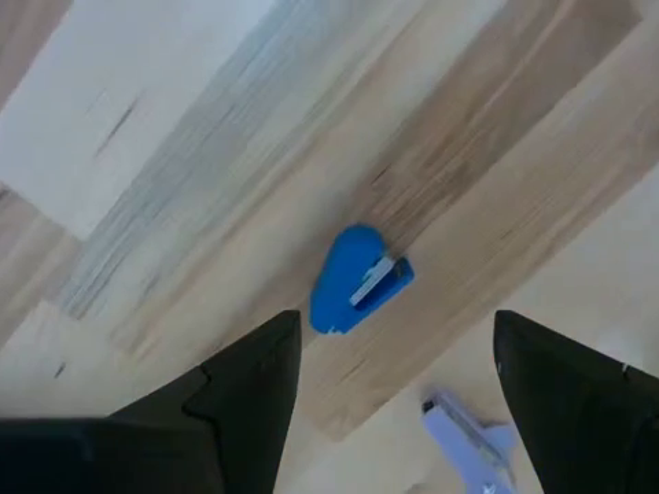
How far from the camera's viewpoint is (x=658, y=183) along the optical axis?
0.512 ft

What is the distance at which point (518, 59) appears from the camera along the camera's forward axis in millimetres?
143

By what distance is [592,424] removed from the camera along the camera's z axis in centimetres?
6.6

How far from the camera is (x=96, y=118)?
15.2cm

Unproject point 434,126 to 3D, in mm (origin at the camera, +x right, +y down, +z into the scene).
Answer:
(36, -41, 151)

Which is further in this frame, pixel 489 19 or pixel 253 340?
pixel 489 19

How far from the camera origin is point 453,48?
0.465ft

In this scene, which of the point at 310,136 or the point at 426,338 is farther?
the point at 426,338

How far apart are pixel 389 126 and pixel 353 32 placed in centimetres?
3.2

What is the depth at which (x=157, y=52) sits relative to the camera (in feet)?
0.477

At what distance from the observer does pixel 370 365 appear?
0.183 m

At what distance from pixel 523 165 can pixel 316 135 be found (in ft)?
0.244

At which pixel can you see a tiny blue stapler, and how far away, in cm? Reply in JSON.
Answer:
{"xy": [354, 280], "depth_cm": 15.3}

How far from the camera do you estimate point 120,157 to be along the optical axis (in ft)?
0.514

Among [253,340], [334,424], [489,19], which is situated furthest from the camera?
[334,424]

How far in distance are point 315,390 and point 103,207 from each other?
0.107 metres

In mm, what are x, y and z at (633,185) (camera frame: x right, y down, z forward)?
(113, -23, 157)

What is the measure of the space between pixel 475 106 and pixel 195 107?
9.4 cm
